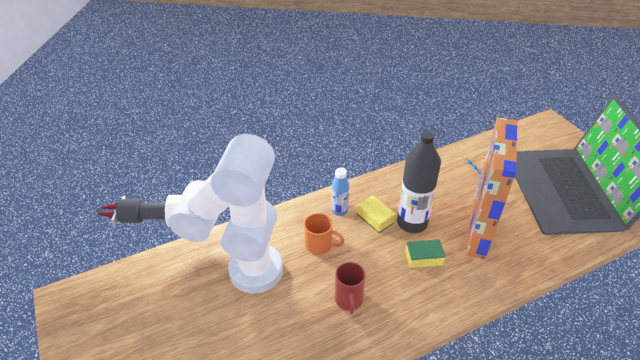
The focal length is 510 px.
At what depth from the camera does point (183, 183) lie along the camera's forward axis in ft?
9.236

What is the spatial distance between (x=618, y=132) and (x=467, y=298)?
69.4 cm

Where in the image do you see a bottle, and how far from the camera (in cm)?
(418, 185), 127.9 cm

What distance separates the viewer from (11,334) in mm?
2151

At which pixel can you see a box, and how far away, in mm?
(493,187), 1168 mm

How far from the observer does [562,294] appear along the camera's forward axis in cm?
228.1

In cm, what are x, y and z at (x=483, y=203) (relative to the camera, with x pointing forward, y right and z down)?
(121.0, 39.0, 5.7)

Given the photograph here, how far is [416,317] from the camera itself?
121.3 cm

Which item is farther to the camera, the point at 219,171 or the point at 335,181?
the point at 335,181

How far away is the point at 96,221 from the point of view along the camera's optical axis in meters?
2.614

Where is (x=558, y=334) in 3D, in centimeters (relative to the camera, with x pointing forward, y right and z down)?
(213.8, 100.8, 65.2)

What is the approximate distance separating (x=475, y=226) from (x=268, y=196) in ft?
5.312

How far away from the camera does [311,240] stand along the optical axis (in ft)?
4.328

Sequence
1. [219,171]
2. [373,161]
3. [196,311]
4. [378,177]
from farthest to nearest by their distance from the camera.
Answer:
1. [373,161]
2. [378,177]
3. [196,311]
4. [219,171]

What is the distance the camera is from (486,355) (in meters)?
2.073

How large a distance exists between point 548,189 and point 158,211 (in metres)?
1.108

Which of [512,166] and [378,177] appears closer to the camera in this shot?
[512,166]

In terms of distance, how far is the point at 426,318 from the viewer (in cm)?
121.1

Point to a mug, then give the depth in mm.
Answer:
(349,293), 1165 mm

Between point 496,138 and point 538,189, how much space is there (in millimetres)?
399
